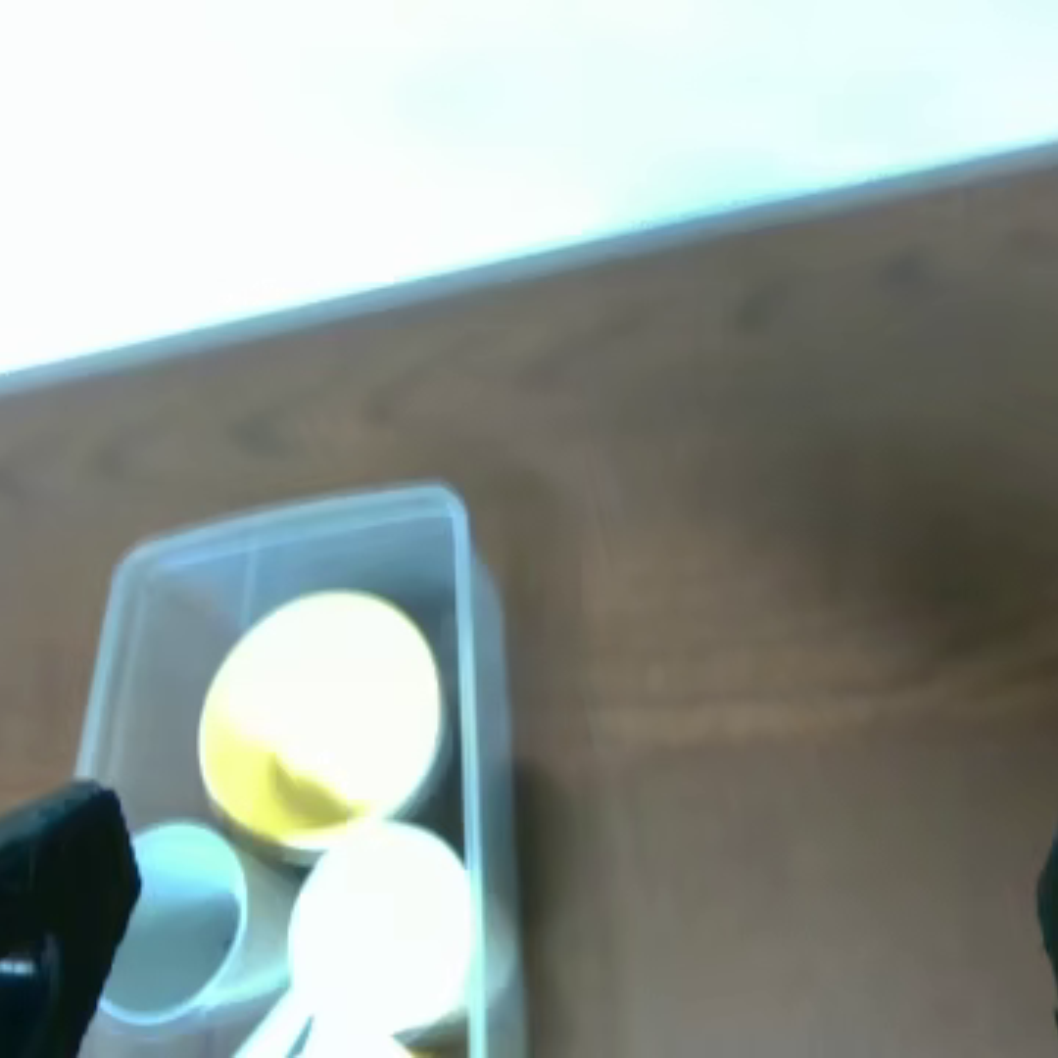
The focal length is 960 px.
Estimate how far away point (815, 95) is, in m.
0.574
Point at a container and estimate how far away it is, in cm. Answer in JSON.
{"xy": [368, 542], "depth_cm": 47.0}
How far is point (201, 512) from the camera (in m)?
0.655
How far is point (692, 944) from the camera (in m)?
0.432
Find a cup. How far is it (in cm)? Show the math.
Position in the image: (324, 703)
Edges: (204, 780), (435, 664)
Size in the image = √((435 - 204)² + (780 - 664)²) = 258 px
True size ≈ 12.1 cm
Depth = focal length × true size / size in the image = 960 × 12.1 / 258 = 45.0 cm
